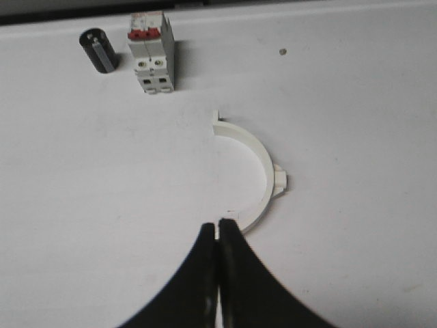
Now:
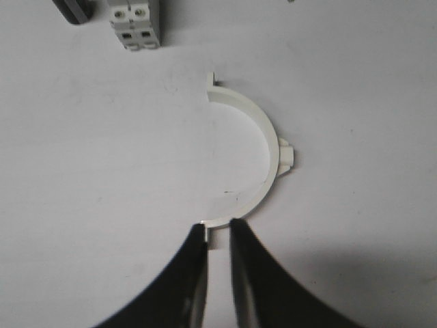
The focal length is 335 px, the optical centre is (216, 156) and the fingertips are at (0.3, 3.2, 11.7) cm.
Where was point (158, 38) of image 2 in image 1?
[172, 83]
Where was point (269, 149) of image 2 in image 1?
[265, 175]
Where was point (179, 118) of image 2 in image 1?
[188, 149]
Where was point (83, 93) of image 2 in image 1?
[108, 129]
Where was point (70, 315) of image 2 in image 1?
[90, 321]
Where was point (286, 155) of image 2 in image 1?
[279, 178]
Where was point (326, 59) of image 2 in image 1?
[313, 99]
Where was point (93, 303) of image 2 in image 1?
[111, 310]
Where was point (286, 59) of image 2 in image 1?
[280, 100]
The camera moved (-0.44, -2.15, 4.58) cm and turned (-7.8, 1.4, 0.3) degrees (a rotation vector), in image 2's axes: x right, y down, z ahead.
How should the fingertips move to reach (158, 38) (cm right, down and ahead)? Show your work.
Same point in image 1: (172, 83)
Lens distortion: small
Without the rotation = (172, 83) rotated by (7.8, -1.4, -0.3) degrees = (161, 33)
Disparity in y = 33 - 38 = -5 px, too small to triangulate
Estimated depth ~ 31.6 cm
Right of the camera = (x - centre x) * depth / focal length = (158 - 216) * 31.6 / 335 = -5.5 cm
Down from the camera = (y - centre y) * depth / focal length = (38 - 156) * 31.6 / 335 = -11.1 cm
From the fingertips = (right, down, depth) - fingertips = (-5.5, -11.1, 31.6) - (0.3, 3.2, 11.7) = (-5.8, -14.3, 19.9) cm
Between the fingers? no
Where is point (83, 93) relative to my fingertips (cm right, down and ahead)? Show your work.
Same point in image 1: (108, 129)
Lens distortion: small
Without the rotation = (108, 129) rotated by (7.8, -1.4, -0.3) degrees = (96, 82)
Disparity in x = 96 - 83 = 13 px
Pixels from centre = 96 - 216 = -120 px
Depth = (focal length * move right - pixels from centre * move ahead) / disparity = (335 * (-0.44) - (-120) * 4.58) / 13 = (-147.4 - (-549.6)) / 13 = 402.2 / 13 = 30.9 cm
Right of the camera ~ -12.1 cm
Down from the camera ~ -5.8 cm
From the fingertips = (right, down, depth) - fingertips = (-12.1, -5.8, 30.9) - (0.3, 3.2, 11.7) = (-12.4, -9.0, 19.2) cm
Between the fingers? no
